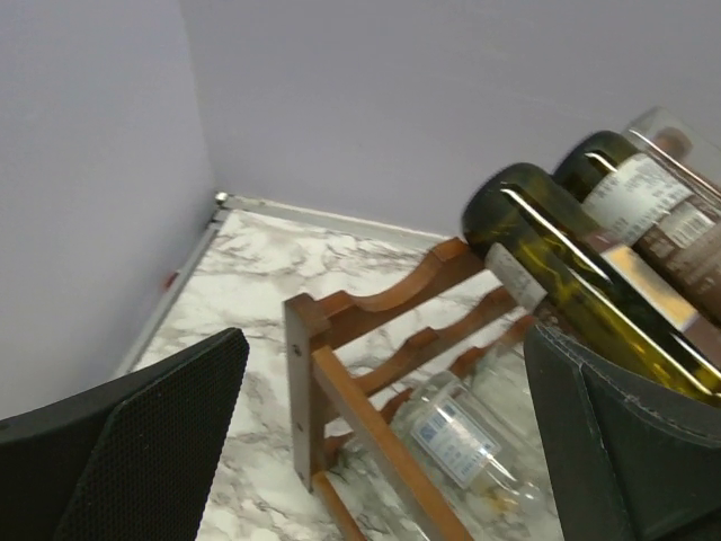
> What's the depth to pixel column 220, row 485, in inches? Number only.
18.4
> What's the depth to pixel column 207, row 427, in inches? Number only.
4.9
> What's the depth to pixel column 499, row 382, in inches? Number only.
21.8
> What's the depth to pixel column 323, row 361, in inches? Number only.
11.0
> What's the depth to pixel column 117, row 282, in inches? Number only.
21.7
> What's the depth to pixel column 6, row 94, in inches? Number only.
14.8
